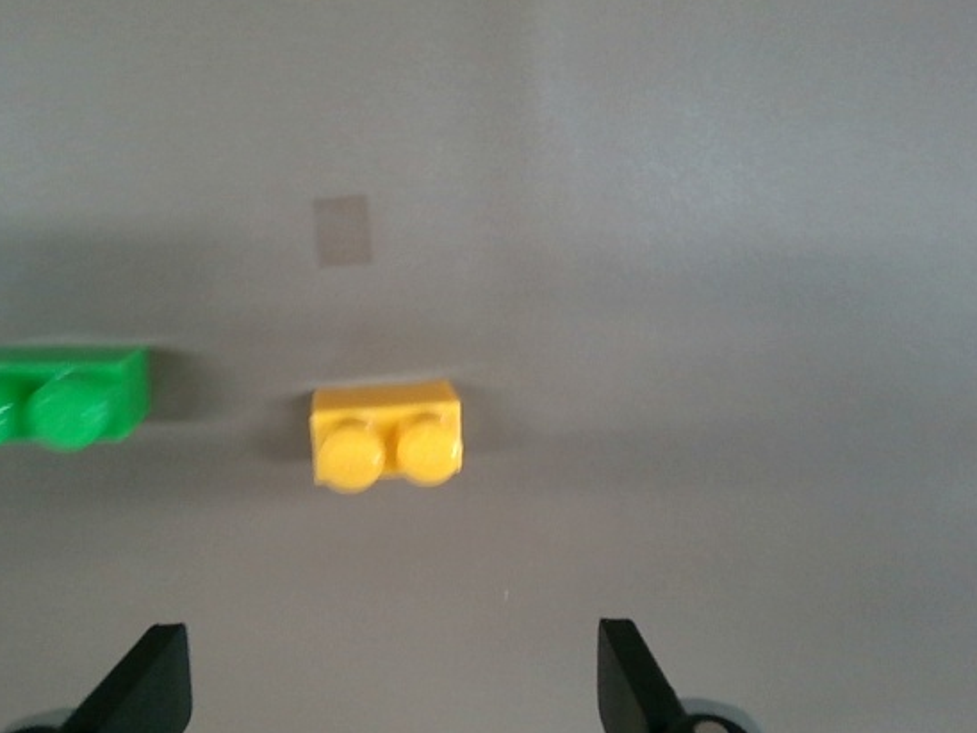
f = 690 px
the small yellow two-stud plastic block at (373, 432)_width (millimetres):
62
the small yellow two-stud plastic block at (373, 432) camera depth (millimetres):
288
